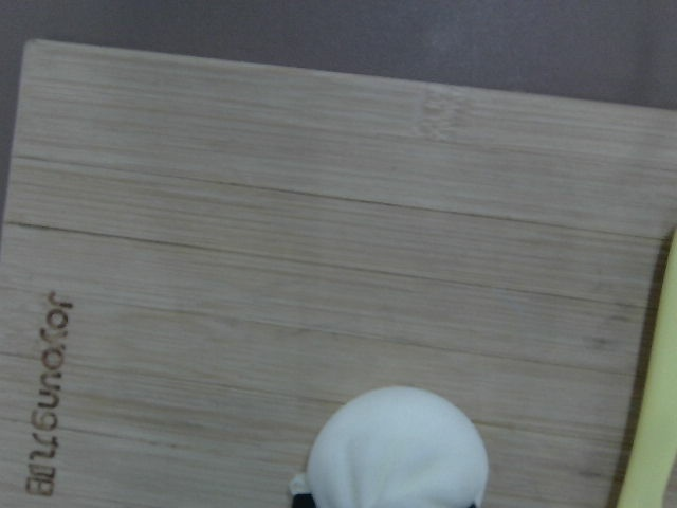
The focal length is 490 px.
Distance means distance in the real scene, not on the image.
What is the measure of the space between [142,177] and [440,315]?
109 millimetres

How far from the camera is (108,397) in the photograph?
163 mm

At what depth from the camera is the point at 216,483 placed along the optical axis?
0.162 metres

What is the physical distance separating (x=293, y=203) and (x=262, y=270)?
0.024m

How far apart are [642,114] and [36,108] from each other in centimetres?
20.0

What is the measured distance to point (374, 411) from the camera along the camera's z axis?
15.2 centimetres

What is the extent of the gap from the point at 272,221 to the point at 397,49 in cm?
7.7

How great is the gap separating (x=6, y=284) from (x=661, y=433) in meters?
0.219

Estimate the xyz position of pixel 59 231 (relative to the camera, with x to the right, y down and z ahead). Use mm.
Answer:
(-93, -7, 163)

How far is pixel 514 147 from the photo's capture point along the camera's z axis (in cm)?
15.8

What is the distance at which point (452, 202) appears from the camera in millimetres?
159

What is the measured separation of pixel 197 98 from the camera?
6.37 inches

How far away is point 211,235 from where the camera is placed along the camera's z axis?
0.162 meters

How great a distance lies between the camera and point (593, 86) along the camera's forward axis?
0.172 m

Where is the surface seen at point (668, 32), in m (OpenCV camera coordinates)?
(0.116, -0.078, 0.171)

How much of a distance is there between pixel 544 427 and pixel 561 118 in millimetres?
100

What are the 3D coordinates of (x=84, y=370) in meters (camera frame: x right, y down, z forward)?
(-0.085, 0.040, 0.163)

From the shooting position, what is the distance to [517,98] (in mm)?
159
